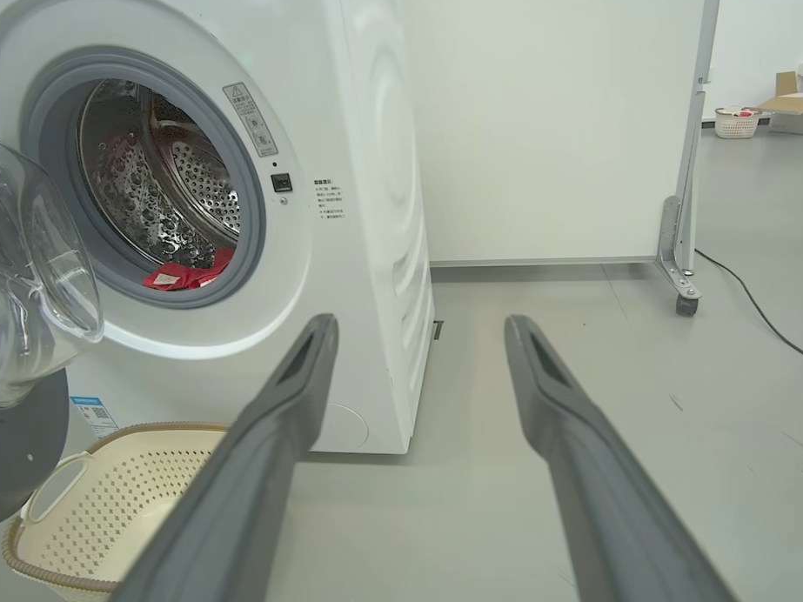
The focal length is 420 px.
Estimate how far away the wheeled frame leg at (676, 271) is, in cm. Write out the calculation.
Real size ≈ 23.4 cm
Opposite edges: (663, 209), (686, 315)
Size in pixels = √((686 - 663)² + (315 - 209)²) = 108 px
Depth = focal length · real size / size in pixels = 420 · 23.4 / 108 = 91.0 cm
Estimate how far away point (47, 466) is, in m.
0.37
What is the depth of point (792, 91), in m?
2.21
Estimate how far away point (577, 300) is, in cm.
102.4
